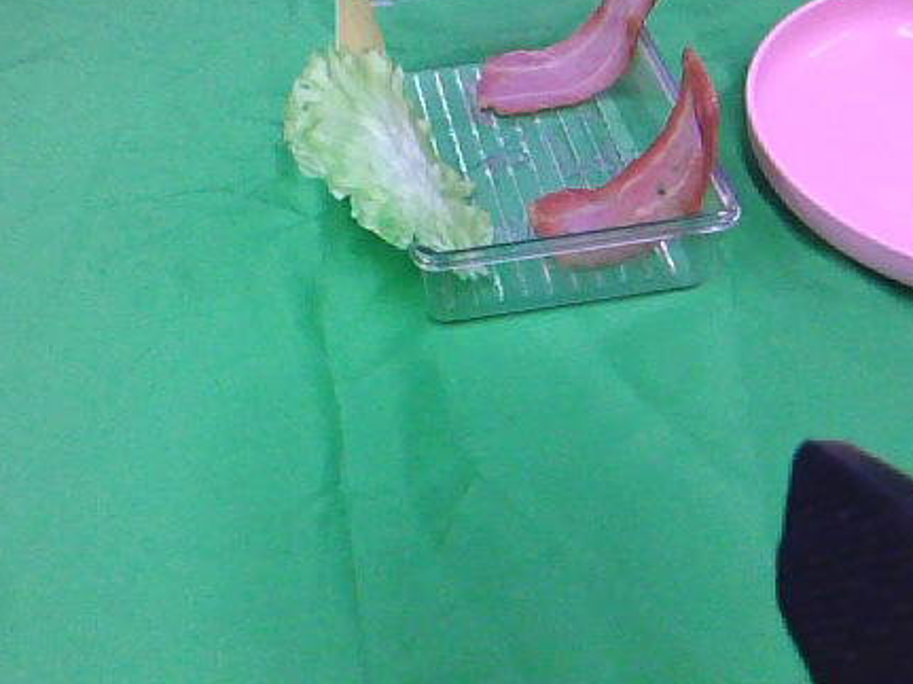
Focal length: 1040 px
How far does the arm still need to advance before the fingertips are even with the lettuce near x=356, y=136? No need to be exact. 32 cm
